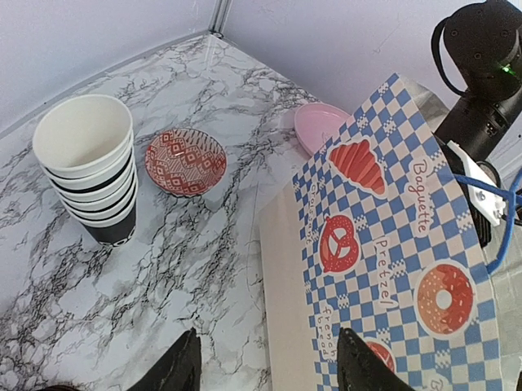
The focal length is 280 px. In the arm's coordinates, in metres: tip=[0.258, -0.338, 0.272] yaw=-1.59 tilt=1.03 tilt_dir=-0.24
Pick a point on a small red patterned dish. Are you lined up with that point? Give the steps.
Small red patterned dish: at (185, 160)
Going straight down, the gripper lands at: (199, 350)
Error right in the image ≈ -0.049 m
Error up in the image ≈ 0.276 m
Image right, in the arm's axes = (cos(yaw), sin(yaw)) = (cos(-1.59), sin(-1.59)) = (-0.019, -1.000)
Image up, in the arm's axes = (-sin(yaw), cos(yaw)) = (1.000, -0.019)
Move = error right · image right + error up · image up = -0.049 · (-0.019, -1.000) + 0.276 · (1.000, -0.019) = (0.277, 0.044) m
Target = tip + move = (0.258, -0.338) + (0.277, 0.044) = (0.535, -0.294) m
Length of the move = √(0.277² + 0.044²) = 0.280 m
Lined up (within 0.02 m)? 0.280 ≥ 0.02, so no
